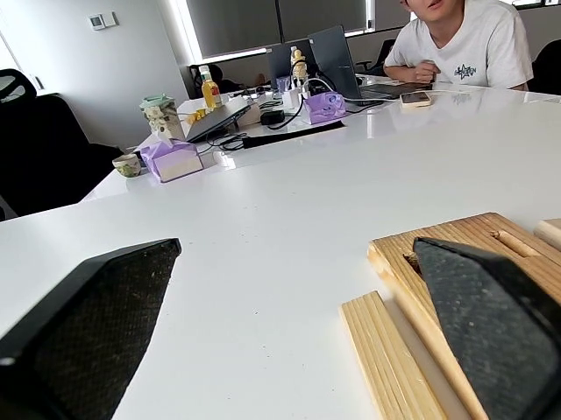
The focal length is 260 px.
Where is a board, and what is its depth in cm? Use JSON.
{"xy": [400, 389], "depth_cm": 15.7}
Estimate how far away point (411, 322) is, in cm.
20.9
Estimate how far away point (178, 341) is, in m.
0.237
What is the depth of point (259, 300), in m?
0.265
